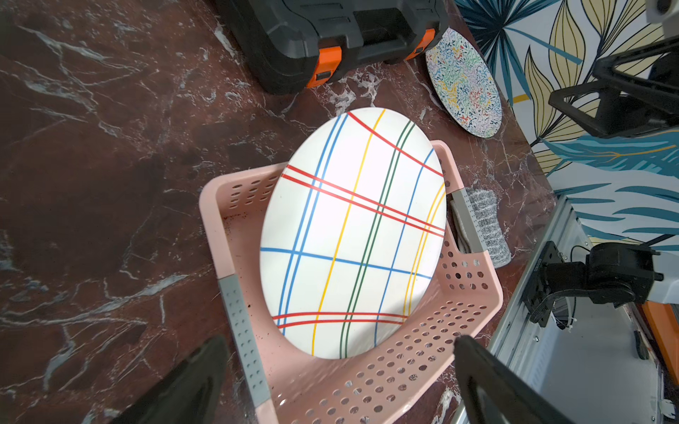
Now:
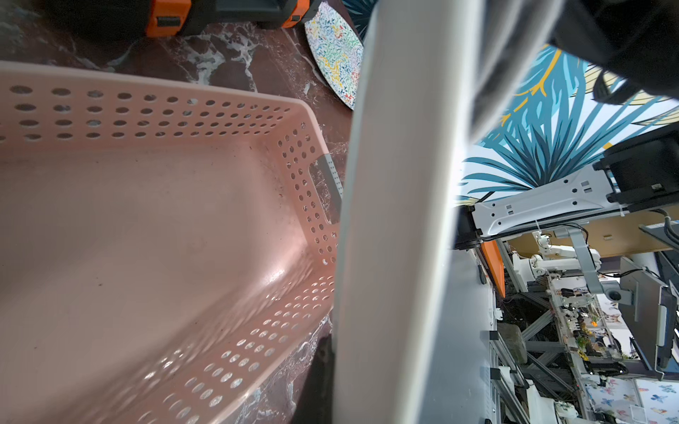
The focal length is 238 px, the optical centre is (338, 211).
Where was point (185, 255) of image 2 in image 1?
hidden
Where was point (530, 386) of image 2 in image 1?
out of view
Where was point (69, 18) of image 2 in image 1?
[266, 84]
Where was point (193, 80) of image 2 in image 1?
[332, 117]
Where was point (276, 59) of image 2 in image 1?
[397, 89]
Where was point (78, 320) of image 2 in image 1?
[252, 299]
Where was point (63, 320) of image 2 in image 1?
[245, 297]
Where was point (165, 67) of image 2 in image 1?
[314, 109]
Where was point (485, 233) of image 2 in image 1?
[656, 294]
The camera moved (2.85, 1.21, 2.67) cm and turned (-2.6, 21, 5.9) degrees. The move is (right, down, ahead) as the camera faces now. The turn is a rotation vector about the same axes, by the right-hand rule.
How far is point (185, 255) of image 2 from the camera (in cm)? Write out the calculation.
Match in image 1: hidden, so can't triangulate
Estimated depth ≈ 22.6 cm
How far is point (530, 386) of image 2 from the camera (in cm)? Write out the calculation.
Match in image 1: out of view, so can't triangulate
Estimated depth ≈ 87.4 cm
